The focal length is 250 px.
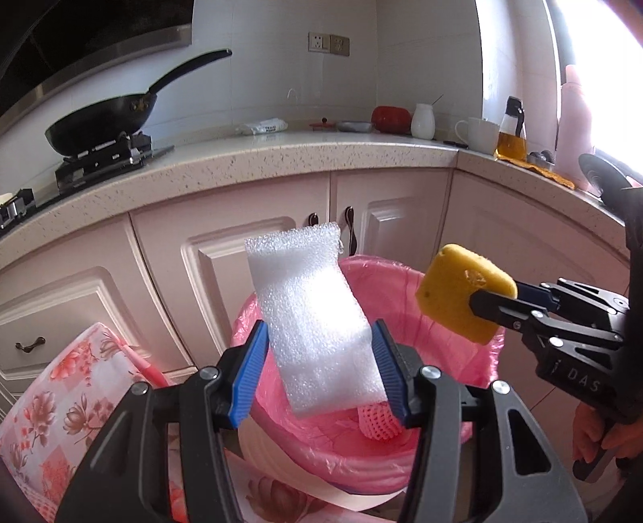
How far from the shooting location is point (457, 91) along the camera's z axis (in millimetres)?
532

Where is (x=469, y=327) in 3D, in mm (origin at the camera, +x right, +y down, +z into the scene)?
(101, 43, 143)

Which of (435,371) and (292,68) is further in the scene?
(292,68)

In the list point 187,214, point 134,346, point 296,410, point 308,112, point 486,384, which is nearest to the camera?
point 296,410

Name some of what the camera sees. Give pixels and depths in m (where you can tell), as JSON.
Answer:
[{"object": "pink liner", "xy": [442, 361]}, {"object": "speckled counter", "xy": [281, 156], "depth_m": 0.278}, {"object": "sponge", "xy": [453, 289], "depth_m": 0.146}, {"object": "pink mesh fruit net", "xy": [377, 423]}, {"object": "floral cloth", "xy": [60, 403]}, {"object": "white foam block", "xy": [313, 314], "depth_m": 0.122}]

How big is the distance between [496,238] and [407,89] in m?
0.661

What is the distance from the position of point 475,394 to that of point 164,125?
0.916 meters

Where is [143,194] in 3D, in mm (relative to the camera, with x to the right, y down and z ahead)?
(-202, -80, 221)

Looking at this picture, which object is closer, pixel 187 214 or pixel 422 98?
pixel 187 214

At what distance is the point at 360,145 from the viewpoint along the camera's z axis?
31.6cm

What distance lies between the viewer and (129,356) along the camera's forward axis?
1.035ft

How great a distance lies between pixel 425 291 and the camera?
0.162m

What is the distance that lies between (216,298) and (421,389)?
362 mm

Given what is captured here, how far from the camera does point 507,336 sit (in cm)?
41.0

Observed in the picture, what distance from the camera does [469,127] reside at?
46.6 cm

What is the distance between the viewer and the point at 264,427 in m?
0.133

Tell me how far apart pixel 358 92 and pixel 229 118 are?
0.519 metres

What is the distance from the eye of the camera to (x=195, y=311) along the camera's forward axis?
0.361 metres
